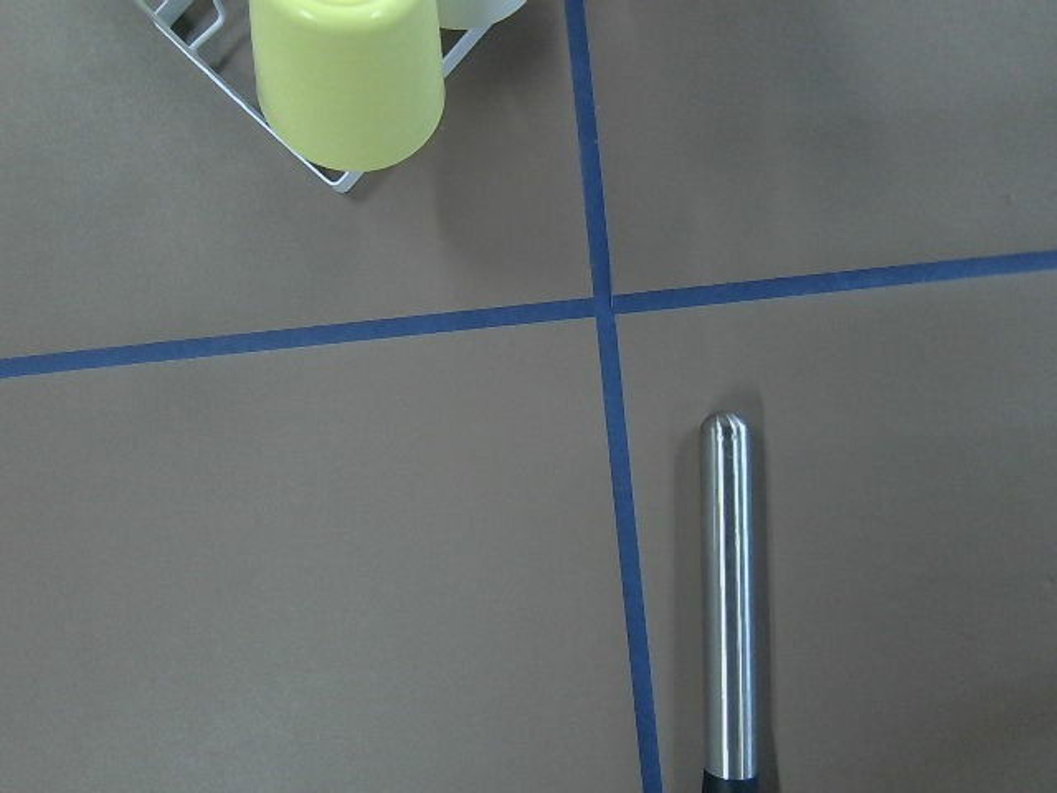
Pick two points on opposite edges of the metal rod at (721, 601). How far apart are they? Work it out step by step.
Actual span ≈ 2.3 cm
Edge pixels: (704, 602), (752, 601)
Span in the image = sqrt((752 - 704)^2 + (602 - 601)^2) = 48 px
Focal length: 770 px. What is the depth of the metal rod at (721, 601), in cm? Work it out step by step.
Depth = focal length * actual span / span in the image = 770 * 2.3 / 48 = 36.9 cm
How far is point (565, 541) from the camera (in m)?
0.39
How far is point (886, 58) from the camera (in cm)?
38.5
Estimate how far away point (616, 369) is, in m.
0.39
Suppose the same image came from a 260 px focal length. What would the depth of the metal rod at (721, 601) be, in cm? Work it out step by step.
Depth = focal length * actual span / span in the image = 260 * 2.3 / 48 = 12.5 cm
